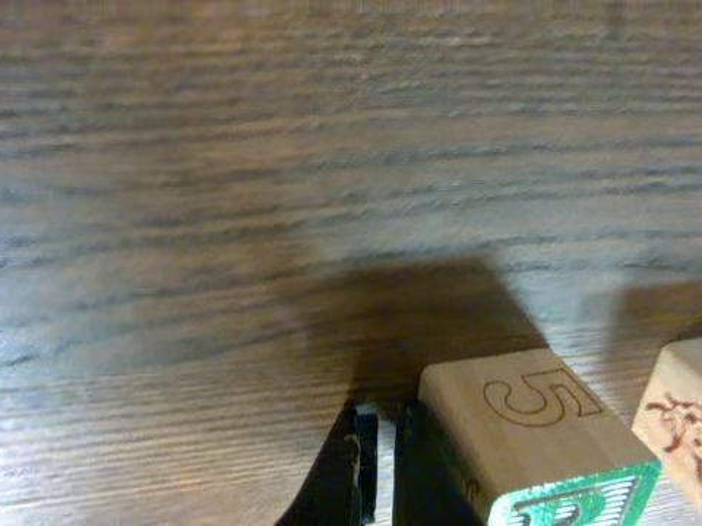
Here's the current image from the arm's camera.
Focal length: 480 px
Q1. What's the z-distance of the green-edged block at 528,425 from the camera in inches?
A1. around 3.2 inches

Q2. For this image, is the camera closer to the surface at 278,430 or not, when compared with the surface at 41,100? Reply YES or NO.
A2. NO

Q3. So how far away from us is the surface at 246,237 in this picture in inches?
A3. around 3.0 inches

Q4. Checking: how far is the surface at 278,430 from the green-edged block at 528,425 in inches?
A4. around 1.9 inches

Q5. How far is the surface at 563,57 from where the picture was taken in inches?
A5. around 2.9 inches

Q6. How far into the scene is the surface at 8,349, counting from the camera in inches?
A6. around 3.0 inches

Q7. Let me check the distance from the surface at 41,100 to the surface at 296,364. Answer in inches.
A7. around 2.2 inches

Q8. i need the depth for the surface at 123,227
Answer in inches.
A8. around 2.8 inches

